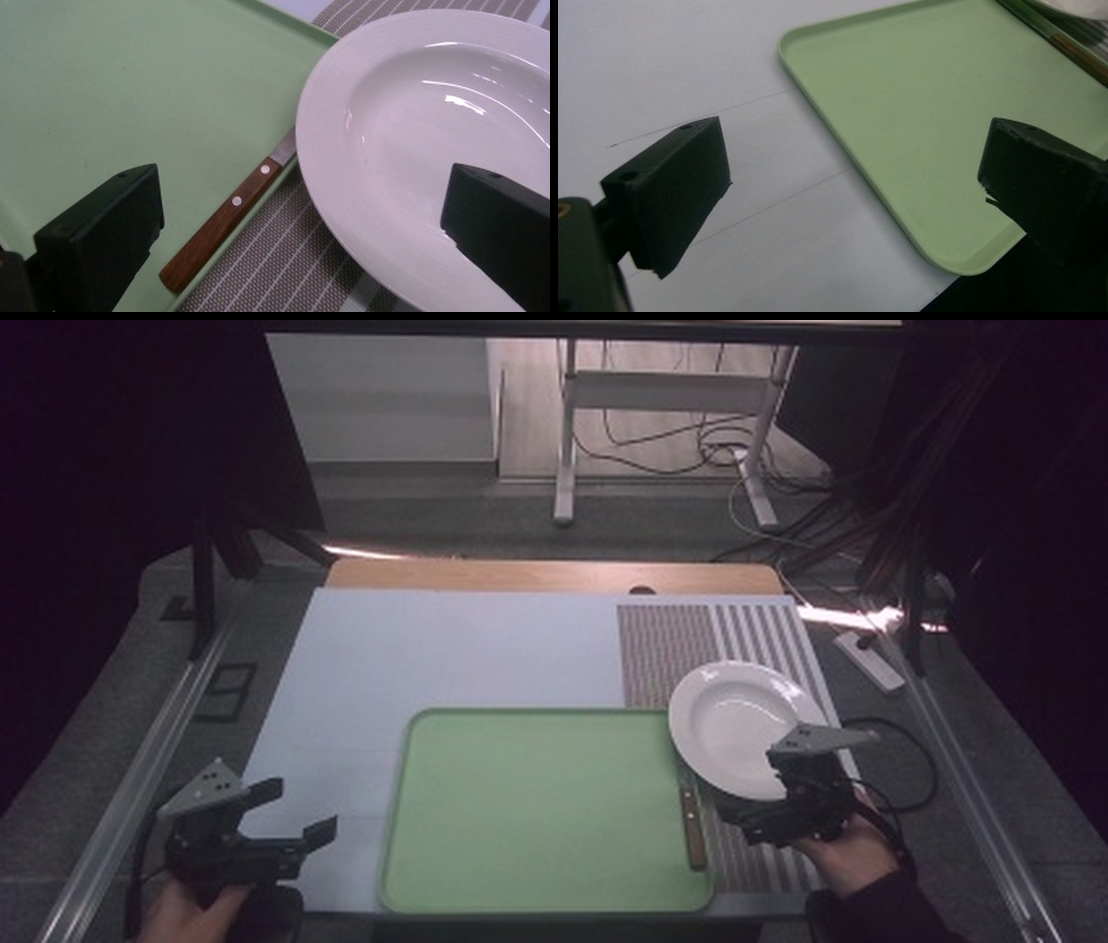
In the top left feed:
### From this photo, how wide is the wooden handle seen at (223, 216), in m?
I'd say 0.016 m.

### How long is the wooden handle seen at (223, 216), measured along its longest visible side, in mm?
Probably 98 mm.

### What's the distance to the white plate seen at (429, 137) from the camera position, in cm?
Close to 19.7 cm.

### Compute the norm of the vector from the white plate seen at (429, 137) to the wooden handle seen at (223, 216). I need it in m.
Just about 0.151 m.

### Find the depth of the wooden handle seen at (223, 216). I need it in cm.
17.5 cm.

